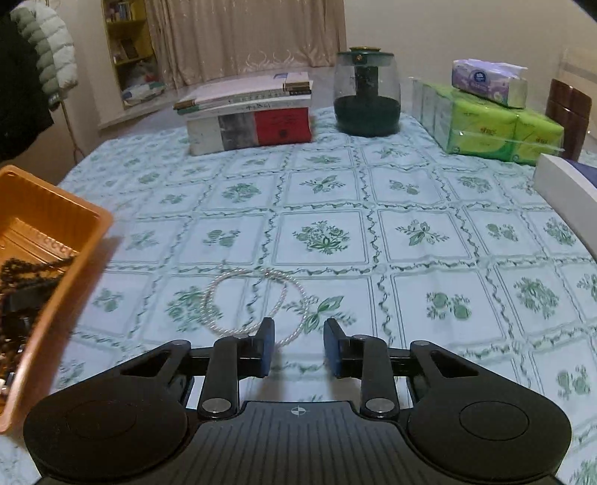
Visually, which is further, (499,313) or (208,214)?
(208,214)

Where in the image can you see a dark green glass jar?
[368, 97]

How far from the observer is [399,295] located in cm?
19.7

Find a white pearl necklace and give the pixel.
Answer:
[254, 302]

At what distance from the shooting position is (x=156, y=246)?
10.56 inches

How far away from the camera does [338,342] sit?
0.316ft

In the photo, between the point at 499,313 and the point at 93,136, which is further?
the point at 93,136

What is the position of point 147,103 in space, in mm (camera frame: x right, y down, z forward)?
(-914, -937, 1325)

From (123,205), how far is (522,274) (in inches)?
19.38

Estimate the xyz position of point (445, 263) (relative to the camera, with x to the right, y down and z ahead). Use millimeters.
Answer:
(124, 5, 212)

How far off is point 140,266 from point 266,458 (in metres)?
0.258

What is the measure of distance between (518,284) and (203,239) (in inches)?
11.80

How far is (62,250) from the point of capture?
25.2 centimetres

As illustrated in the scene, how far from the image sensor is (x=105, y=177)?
0.449 m

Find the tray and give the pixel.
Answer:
(56, 269)

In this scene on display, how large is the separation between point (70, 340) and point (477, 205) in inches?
17.36

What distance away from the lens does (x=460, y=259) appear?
0.698 feet

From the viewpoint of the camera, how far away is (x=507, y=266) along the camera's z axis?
0.653 ft

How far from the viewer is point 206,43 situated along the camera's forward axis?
4.754ft

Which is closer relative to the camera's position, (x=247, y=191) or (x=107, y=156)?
(x=247, y=191)

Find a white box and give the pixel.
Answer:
(567, 187)
